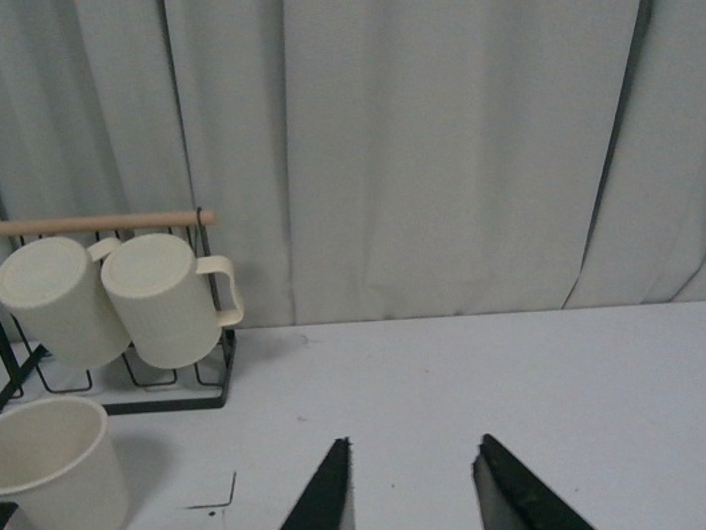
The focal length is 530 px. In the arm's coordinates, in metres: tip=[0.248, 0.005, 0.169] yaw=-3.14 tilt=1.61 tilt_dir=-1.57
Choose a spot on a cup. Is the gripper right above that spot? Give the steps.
Cup: pixel (42, 461)
Spot straight below the gripper: below the picture
Error right in the picture ≈ -0.249 m
Error up in the picture ≈ 0.232 m
Picture right, in the arm's axes = (cos(yaw), sin(yaw)) = (cos(-3.14), sin(-3.14)) = (-1.000, -0.002)
Picture up, in the arm's axes = (-sin(yaw), cos(yaw)) = (0.002, -1.000)
Move = error right · picture right + error up · picture up = -0.249 · (-1.000, -0.002) + 0.232 · (0.002, -1.000) = (0.249, -0.232) m
New position = tip + move = (0.248, 0.005) + (0.249, -0.232) = (0.497, -0.227) m
Length of the move = √(0.249² + (-0.232)²) = 0.340 m
Lined up (within 0.02 m)? 0.340 ≥ 0.02, so no
